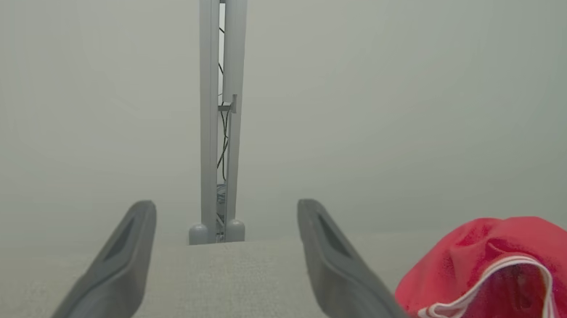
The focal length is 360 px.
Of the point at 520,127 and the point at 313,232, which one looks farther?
the point at 520,127

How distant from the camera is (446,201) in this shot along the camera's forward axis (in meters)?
0.834

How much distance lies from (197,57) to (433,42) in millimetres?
426

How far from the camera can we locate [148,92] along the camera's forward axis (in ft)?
1.857

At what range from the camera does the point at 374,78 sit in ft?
2.233

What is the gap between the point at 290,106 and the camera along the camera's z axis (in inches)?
25.84

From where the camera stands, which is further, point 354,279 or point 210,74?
point 210,74

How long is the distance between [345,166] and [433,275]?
0.453m

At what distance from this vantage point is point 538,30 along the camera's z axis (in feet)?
2.415

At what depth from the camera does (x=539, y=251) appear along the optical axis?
0.822 ft

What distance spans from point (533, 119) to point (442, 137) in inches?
8.40

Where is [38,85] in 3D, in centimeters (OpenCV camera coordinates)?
(-38.0, -11.6, 50.8)

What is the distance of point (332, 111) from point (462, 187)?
363 mm

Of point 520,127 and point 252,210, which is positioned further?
point 520,127

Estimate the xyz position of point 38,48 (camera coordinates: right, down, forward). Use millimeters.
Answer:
(-368, -169, 492)

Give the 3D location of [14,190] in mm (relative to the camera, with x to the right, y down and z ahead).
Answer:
(-457, 54, 549)

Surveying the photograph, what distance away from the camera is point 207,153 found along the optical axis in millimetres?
637

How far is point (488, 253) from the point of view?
0.845 ft

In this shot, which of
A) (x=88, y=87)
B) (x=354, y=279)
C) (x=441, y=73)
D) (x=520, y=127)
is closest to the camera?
(x=354, y=279)

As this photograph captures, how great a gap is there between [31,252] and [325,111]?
0.601m

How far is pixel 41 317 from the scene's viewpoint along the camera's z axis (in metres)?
0.273

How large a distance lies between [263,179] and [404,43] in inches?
13.91

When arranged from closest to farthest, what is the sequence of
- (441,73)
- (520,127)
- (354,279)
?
(354,279)
(441,73)
(520,127)
